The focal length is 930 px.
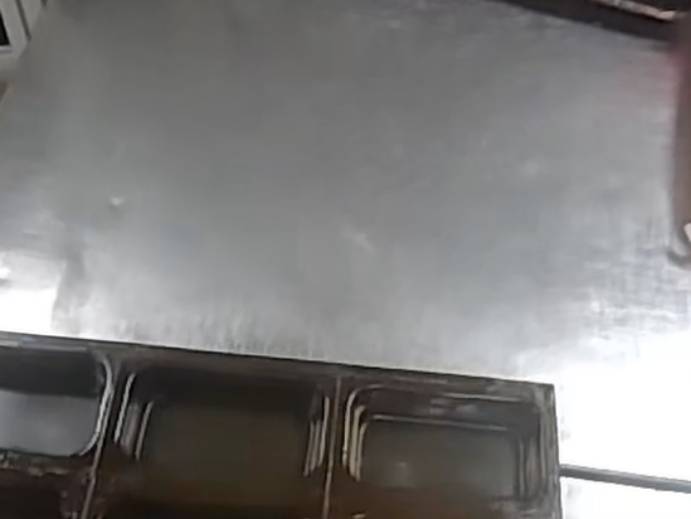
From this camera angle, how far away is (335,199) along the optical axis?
73.4 cm

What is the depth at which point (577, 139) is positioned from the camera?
0.774 meters

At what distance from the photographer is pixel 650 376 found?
2.178 feet

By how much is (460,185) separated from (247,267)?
0.183 meters

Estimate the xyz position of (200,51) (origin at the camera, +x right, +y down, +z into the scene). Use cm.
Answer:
(-12.1, -17.4, 82.5)

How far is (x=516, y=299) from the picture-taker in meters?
0.694

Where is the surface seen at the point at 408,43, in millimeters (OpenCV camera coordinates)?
(56, -184, 832)

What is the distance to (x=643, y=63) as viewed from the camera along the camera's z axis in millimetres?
818

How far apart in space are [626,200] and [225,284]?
0.328 meters

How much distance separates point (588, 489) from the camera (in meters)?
0.615

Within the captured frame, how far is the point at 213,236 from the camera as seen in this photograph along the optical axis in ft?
2.342

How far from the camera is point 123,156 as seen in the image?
753mm

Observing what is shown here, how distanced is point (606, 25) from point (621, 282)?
0.272m

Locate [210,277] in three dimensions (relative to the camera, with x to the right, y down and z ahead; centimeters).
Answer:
(-9.8, 1.5, 69.3)

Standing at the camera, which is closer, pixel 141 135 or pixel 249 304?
pixel 249 304

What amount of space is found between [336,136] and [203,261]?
158 mm

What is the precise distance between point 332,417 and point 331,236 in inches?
8.04

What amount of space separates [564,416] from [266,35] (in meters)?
0.420

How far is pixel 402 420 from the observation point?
0.558 meters
